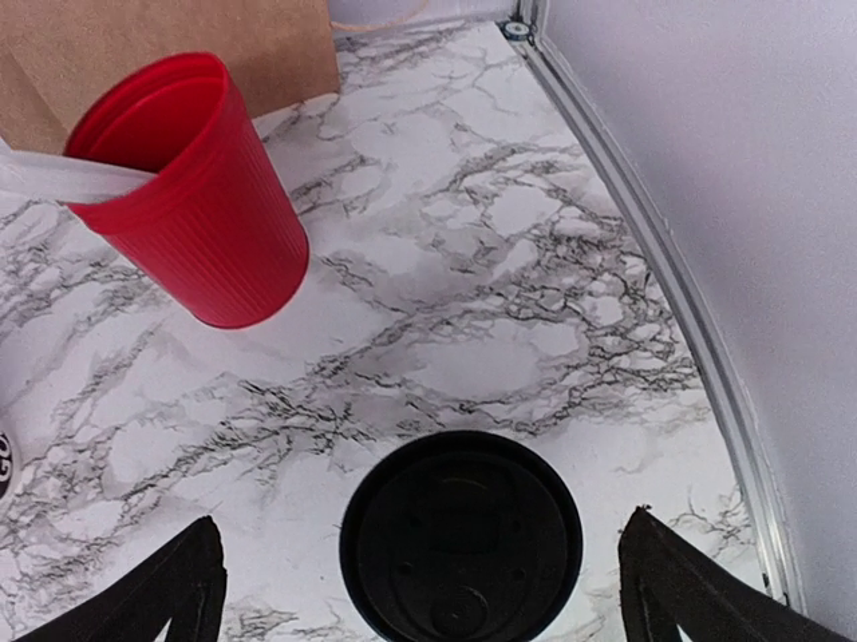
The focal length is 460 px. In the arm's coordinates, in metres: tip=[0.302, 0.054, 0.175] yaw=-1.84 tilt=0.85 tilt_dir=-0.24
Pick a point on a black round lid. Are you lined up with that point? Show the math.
Black round lid: pixel (462, 535)
Where the gripper would land if lowered straight down: (426, 533)
Error right in the image ≈ 0.012 m
Error up in the image ≈ -0.001 m
Image right, in the arm's axes = (cos(yaw), sin(yaw)) = (cos(-1.84), sin(-1.84)) = (-0.266, -0.964)
Image up, in the arm's axes = (-sin(yaw), cos(yaw)) = (0.964, -0.266)
Move = error right * image right + error up * image up = 0.012 * (-0.266, -0.964) + (-0.001) * (0.964, -0.266) = (-0.004, -0.011) m
Target = tip + move = (0.302, 0.054) + (-0.004, -0.011) = (0.298, 0.043) m
Distance to move = sqrt((-0.004)^2 + (-0.011)^2) = 0.012 m
Lined up (within 0.02 m)? 0.012 < 0.02, so yes
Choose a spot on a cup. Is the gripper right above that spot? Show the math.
Cup: pixel (212, 228)
Where the gripper would land if lowered straight down: (426, 533)
Error right in the image ≈ -0.105 m
Error up in the image ≈ 0.137 m
Image right, in the arm's axes = (cos(yaw), sin(yaw)) = (cos(-1.84), sin(-1.84)) = (-0.266, -0.964)
Image up, in the arm's axes = (-sin(yaw), cos(yaw)) = (0.964, -0.266)
Move = error right * image right + error up * image up = -0.105 * (-0.266, -0.964) + 0.137 * (0.964, -0.266) = (0.160, 0.065) m
Target = tip + move = (0.302, 0.054) + (0.160, 0.065) = (0.462, 0.119) m
Distance to move = sqrt(0.160^2 + 0.065^2) = 0.173 m
Lined up (within 0.02 m)? 0.173 >= 0.02, so no
